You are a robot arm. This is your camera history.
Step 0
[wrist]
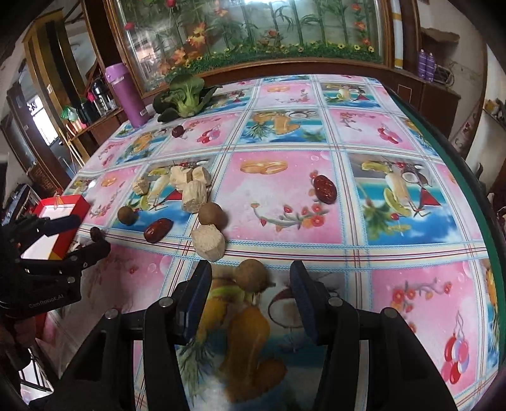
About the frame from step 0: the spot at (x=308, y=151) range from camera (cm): 22
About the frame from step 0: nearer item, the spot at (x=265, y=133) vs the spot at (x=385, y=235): spot at (x=385, y=235)
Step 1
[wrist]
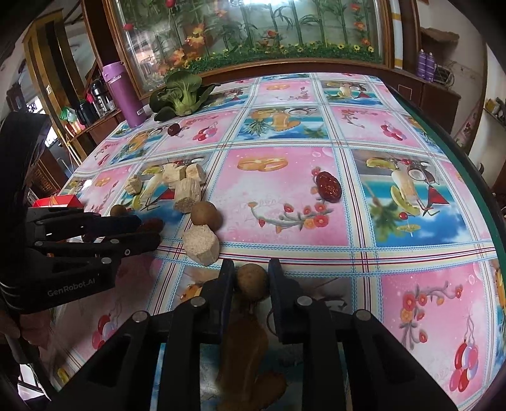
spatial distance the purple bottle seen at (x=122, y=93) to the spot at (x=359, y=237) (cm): 61
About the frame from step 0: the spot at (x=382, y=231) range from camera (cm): 14
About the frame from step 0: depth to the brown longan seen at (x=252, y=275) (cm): 13
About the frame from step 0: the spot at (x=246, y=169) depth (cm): 22
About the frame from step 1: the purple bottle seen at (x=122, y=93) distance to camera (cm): 37
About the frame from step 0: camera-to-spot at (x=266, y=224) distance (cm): 17
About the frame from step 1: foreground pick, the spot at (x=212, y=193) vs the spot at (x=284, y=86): spot at (x=212, y=193)
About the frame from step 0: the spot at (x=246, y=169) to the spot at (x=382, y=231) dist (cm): 16
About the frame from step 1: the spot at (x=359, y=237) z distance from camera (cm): 13
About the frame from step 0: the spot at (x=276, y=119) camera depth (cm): 29
